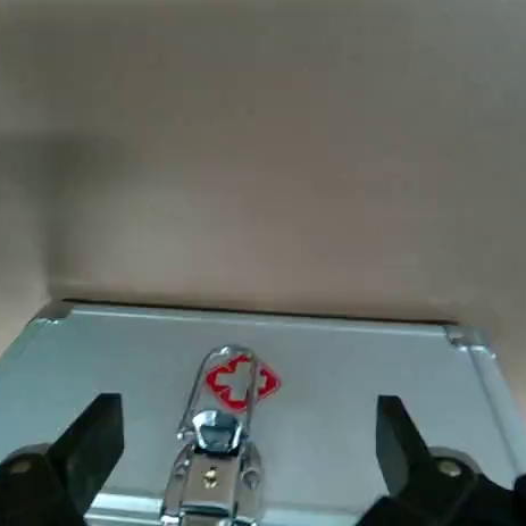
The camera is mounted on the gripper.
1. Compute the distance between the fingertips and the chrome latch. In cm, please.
3 cm
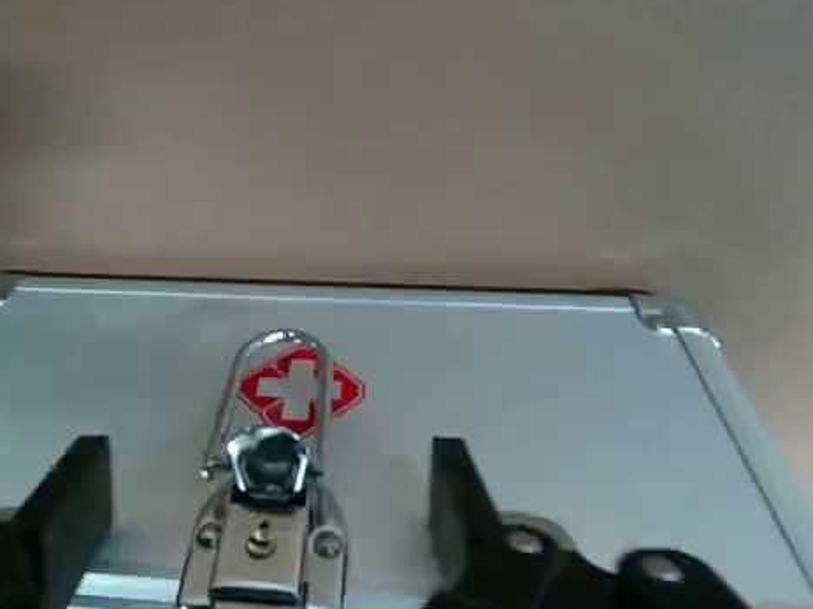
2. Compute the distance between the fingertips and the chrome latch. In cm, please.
2 cm
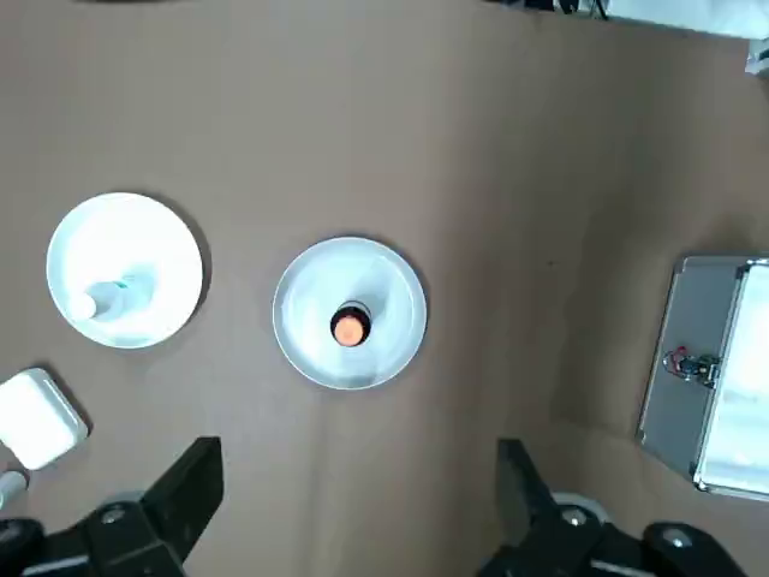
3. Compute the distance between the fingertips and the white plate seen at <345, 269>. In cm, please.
42 cm
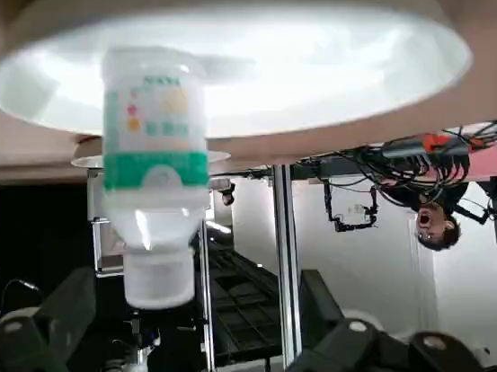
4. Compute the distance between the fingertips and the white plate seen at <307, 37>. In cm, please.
11 cm
